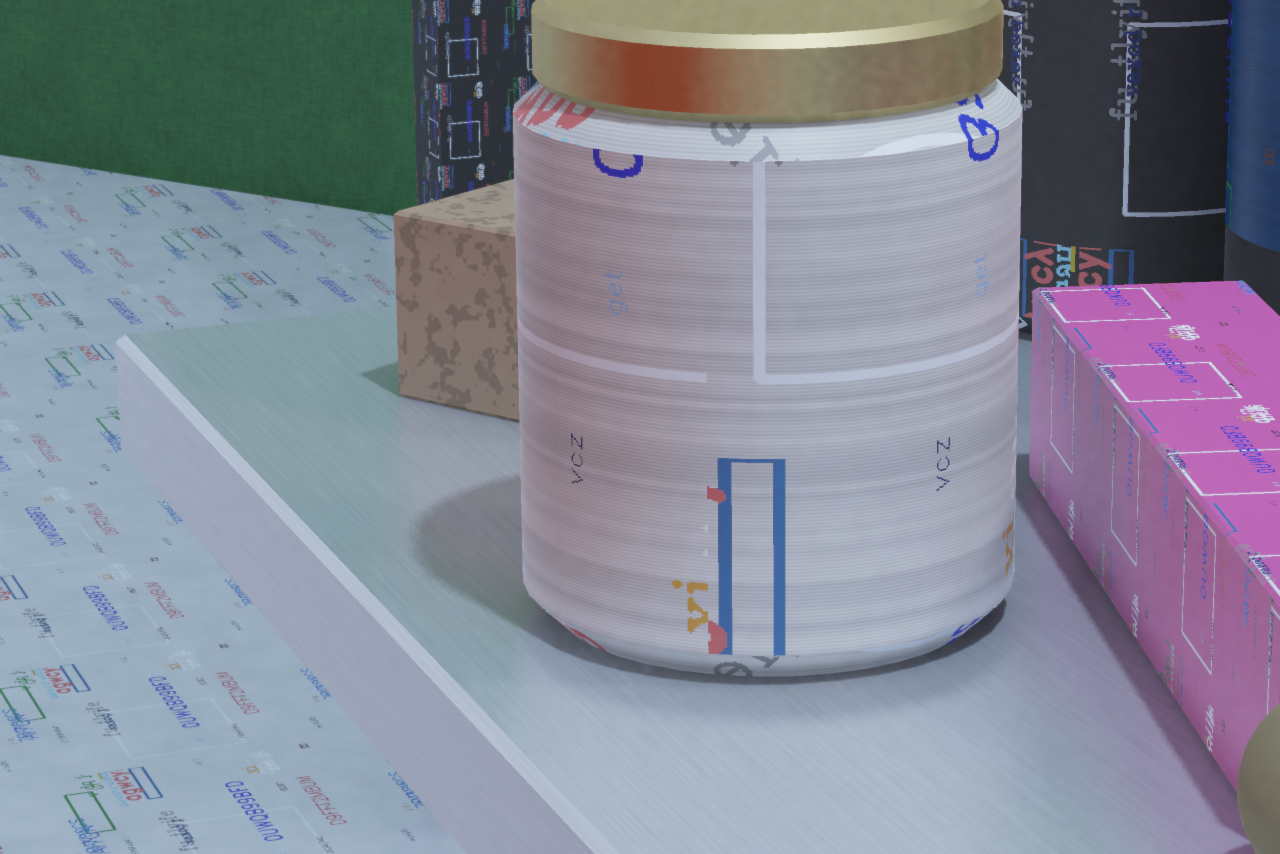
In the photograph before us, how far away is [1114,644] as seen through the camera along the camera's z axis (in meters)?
0.66

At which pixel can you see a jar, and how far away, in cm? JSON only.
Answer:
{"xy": [768, 328], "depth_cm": 62.2}

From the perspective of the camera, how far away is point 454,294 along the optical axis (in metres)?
0.80

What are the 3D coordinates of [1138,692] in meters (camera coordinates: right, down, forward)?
(0.085, 0.045, 0.637)

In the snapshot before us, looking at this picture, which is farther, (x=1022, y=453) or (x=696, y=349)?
(x=1022, y=453)

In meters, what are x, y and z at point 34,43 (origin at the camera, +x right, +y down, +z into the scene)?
(-0.768, -0.487, 4.746)

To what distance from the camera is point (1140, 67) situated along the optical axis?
0.82 meters

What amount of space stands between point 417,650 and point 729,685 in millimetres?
59

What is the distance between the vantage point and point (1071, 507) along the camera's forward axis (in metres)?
0.71

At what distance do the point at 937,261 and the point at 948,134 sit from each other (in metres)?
0.02

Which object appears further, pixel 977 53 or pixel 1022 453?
pixel 1022 453

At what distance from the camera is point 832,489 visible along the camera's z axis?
631 mm

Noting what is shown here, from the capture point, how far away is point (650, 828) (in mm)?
582

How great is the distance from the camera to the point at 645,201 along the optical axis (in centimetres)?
62.2

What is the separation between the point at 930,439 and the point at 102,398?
10.333ft

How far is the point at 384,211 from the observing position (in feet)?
14.70

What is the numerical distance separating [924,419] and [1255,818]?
0.12 metres
